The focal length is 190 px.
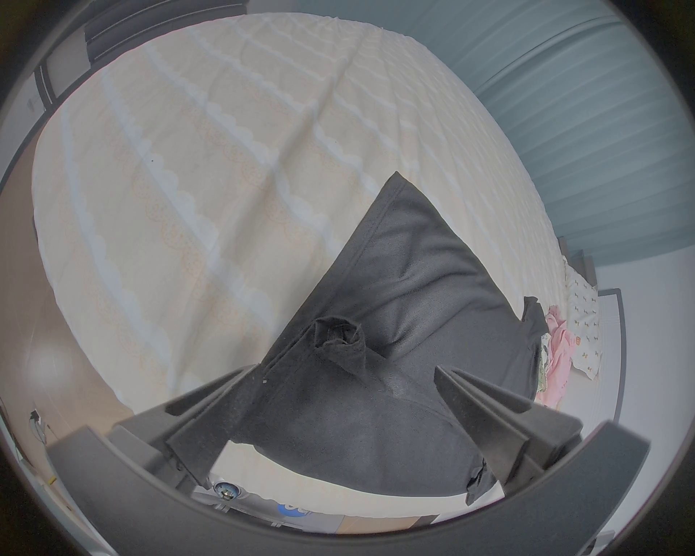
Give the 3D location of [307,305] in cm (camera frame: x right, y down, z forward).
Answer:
(-2.8, 2.0, 13.5)

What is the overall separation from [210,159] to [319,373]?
0.191 metres

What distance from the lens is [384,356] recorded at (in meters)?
0.150

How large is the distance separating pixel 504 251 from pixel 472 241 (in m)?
0.129

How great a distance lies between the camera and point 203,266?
0.359 ft

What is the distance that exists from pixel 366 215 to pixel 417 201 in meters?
0.062

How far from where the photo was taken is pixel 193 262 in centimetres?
10.7

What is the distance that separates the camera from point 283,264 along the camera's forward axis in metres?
0.134

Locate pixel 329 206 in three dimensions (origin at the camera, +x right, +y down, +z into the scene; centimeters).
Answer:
(-1.5, -6.2, 15.6)

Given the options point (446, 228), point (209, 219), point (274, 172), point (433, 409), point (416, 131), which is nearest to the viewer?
point (209, 219)

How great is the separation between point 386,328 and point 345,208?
0.111 metres

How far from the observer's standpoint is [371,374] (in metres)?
0.143

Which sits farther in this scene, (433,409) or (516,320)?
(516,320)

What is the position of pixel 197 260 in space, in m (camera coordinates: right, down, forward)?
(-0.103, -0.012, 0.109)

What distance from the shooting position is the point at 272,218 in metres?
0.134

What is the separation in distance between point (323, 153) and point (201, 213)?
4.82 inches

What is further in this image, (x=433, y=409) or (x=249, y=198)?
(x=433, y=409)

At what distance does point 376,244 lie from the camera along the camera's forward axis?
0.537ft

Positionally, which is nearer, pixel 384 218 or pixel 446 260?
pixel 384 218

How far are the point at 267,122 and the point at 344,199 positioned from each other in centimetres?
11.3

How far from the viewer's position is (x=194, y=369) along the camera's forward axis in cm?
9.8

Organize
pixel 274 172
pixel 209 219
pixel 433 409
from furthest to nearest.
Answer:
pixel 433 409
pixel 274 172
pixel 209 219

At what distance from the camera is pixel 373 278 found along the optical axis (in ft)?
0.518
